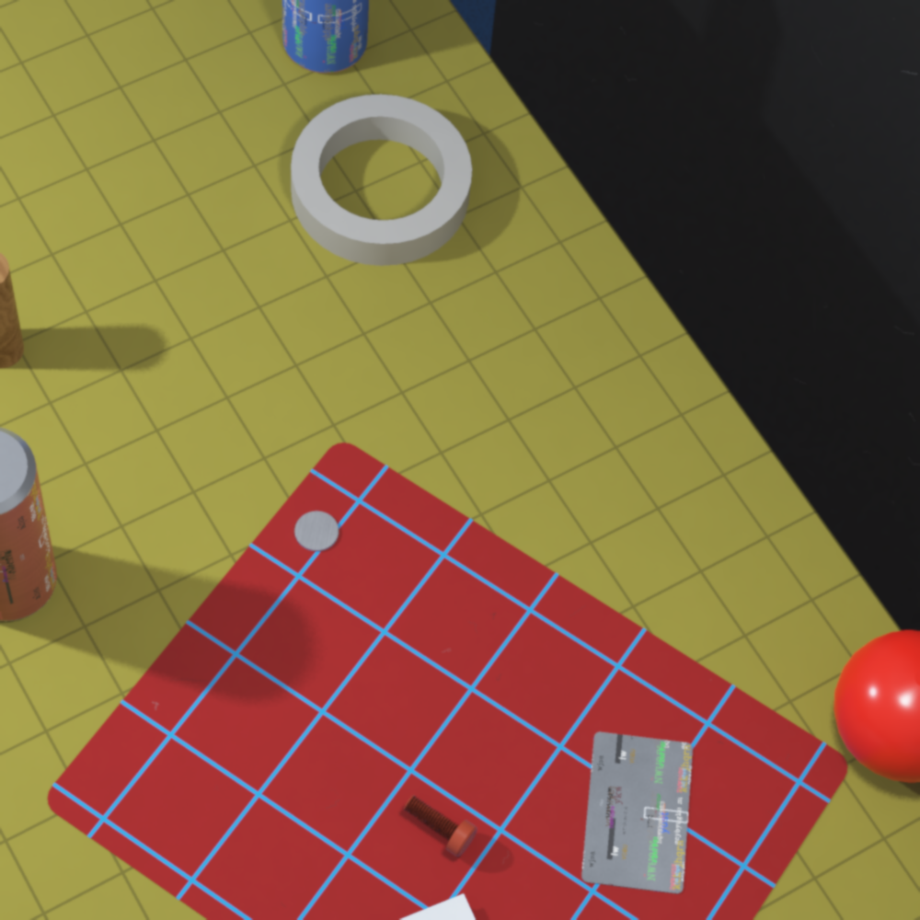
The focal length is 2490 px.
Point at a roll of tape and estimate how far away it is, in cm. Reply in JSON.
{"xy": [390, 126], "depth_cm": 152.8}
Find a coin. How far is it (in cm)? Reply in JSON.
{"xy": [316, 531], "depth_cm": 140.8}
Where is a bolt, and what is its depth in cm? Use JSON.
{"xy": [442, 825], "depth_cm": 131.8}
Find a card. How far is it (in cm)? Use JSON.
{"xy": [638, 812], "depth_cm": 134.0}
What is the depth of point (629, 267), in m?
1.507
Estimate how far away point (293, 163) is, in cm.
150.0
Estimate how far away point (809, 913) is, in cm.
132.0
